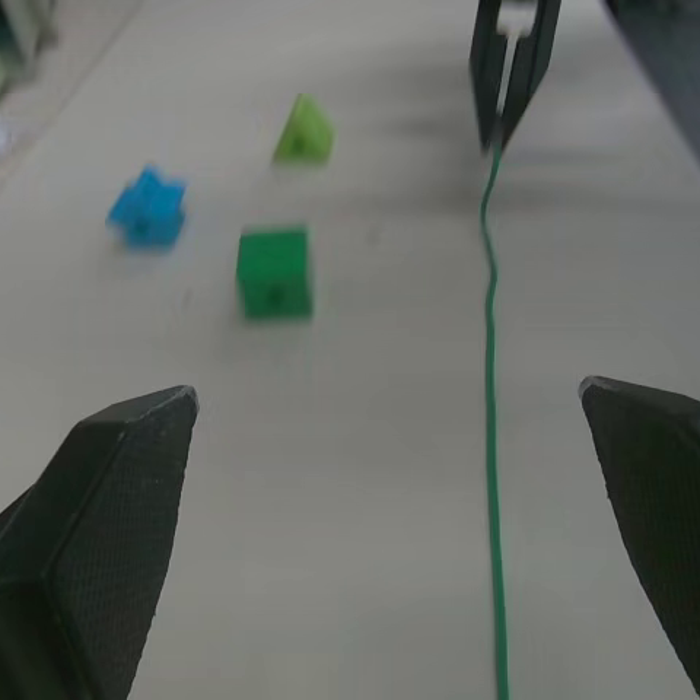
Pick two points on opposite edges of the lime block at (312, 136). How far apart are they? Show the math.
Actual size ~ 2.7 cm
Opposite edges: (285, 126), (331, 144)
Size in pixels = sqrt((331 - 285)**2 + (144 - 126)**2) = 49 px
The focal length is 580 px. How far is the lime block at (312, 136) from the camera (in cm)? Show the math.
Distance from the camera = focal length * actual size / size in pixels = 580 * 2.7 / 49 = 32.0 cm
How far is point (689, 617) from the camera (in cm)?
7.0
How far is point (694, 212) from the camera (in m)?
0.259
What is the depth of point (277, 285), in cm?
24.0
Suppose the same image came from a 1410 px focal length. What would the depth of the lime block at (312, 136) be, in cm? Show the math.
Distance from the camera = focal length * actual size / size in pixels = 1410 * 2.7 / 49 = 77.7 cm
